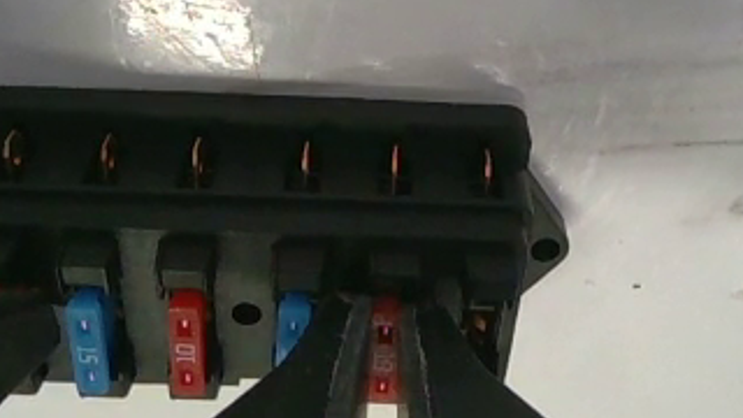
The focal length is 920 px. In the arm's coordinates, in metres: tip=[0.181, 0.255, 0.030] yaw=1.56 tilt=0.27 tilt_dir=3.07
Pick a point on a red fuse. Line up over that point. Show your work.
Red fuse: at (189, 335)
Going straight down, the gripper lands at: (364, 311)
Gap right in the picture ~ -0.028 m
Gap up in the picture ~ 0.000 m
Picture right, in the arm's axes = (cos(yaw), sin(yaw)) = (cos(1.56), sin(1.56)) = (0.011, 1.000)
Picture up, in the arm's axes = (-sin(yaw), cos(yaw)) = (-1.000, 0.011)
Move = gap right * picture right + gap up * picture up = -0.028 * (0.011, 1.000) + 0.000 * (-1.000, 0.011) = (0.000, -0.028) m
Target = tip + move = (0.181, 0.255) + (0.000, -0.028) = (0.181, 0.227) m
Length of the move = sqrt(0.000**2 + (-0.028)**2) = 0.028 m
Already lined up (within 0.02 m)? 0.028 >= 0.02, so no
